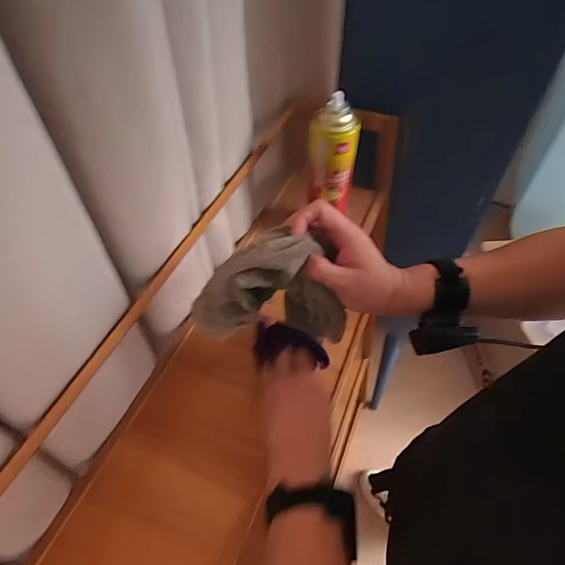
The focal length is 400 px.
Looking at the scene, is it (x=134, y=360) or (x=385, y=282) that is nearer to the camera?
(x=385, y=282)

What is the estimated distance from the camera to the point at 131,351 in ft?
1.705

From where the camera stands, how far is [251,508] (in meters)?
0.487

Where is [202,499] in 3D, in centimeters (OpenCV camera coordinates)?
(-9.8, 26.4, 48.8)

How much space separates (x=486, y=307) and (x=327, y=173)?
311mm

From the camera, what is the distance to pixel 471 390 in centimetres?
150.7

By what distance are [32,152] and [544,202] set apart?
1748mm

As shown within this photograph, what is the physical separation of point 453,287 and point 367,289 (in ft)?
0.335

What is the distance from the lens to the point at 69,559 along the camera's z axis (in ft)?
1.409

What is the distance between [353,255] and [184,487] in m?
0.350

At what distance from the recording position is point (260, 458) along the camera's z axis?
1.676 feet

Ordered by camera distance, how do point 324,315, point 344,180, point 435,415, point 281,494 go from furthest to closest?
1. point 435,415
2. point 344,180
3. point 324,315
4. point 281,494

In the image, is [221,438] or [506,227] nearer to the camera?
[221,438]

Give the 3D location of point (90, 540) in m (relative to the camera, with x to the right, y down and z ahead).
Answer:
(-0.213, 0.286, 0.446)

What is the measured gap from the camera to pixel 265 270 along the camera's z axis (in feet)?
1.254

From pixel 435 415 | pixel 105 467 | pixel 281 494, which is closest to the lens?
pixel 281 494

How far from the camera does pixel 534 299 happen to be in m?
0.424

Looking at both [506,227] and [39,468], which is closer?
[39,468]

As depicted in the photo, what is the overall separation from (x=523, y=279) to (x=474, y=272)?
4.9cm

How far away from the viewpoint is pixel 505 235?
66.26 inches

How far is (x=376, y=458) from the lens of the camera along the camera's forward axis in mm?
1582

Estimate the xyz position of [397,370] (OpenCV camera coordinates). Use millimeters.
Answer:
(434, 333, 1517)

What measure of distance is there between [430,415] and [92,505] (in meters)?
1.366
